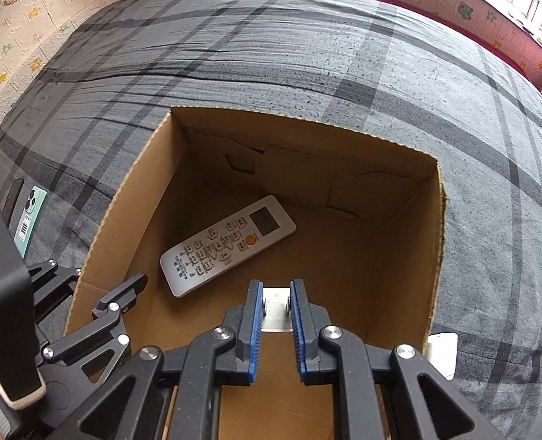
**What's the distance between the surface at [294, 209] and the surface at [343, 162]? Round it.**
Roughly 0.09 metres.

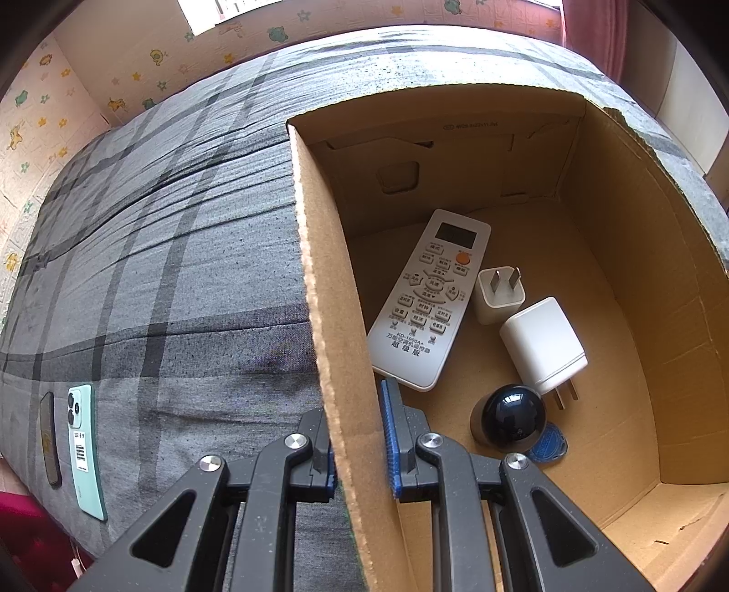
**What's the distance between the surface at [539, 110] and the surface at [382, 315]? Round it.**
Roughly 0.18 metres.

